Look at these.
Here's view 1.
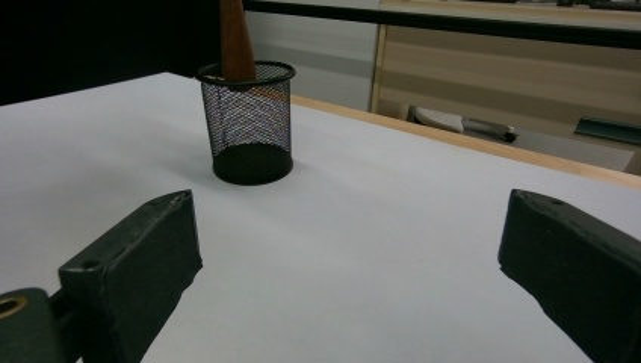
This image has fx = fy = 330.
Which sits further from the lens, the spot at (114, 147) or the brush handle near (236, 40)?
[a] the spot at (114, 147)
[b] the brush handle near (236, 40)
[a] the spot at (114, 147)
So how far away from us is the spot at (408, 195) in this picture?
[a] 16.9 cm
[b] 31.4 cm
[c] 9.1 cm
[b] 31.4 cm
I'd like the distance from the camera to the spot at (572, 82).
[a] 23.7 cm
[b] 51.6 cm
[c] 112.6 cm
[c] 112.6 cm
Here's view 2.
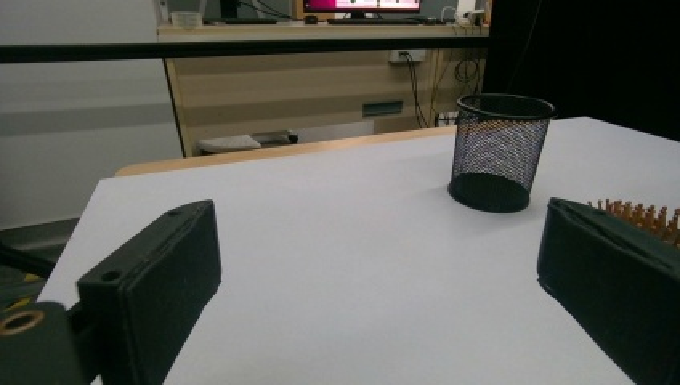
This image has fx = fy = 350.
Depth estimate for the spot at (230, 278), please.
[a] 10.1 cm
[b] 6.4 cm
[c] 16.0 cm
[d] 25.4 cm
[d] 25.4 cm
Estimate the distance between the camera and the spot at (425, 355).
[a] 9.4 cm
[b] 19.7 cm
[b] 19.7 cm
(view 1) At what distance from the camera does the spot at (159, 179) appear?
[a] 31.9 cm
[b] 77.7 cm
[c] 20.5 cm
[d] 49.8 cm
[a] 31.9 cm
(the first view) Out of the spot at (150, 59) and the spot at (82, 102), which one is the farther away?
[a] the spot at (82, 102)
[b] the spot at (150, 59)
[b] the spot at (150, 59)
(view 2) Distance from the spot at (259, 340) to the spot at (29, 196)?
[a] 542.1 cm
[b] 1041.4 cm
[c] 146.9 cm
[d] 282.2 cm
[c] 146.9 cm
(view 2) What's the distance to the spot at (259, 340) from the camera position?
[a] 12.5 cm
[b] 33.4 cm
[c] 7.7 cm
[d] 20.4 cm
[d] 20.4 cm
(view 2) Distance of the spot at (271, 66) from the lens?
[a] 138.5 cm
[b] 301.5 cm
[a] 138.5 cm
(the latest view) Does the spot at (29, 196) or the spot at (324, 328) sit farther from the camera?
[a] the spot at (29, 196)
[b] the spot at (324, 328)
[a] the spot at (29, 196)
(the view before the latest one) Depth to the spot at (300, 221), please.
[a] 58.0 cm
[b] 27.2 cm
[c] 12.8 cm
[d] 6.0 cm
[b] 27.2 cm
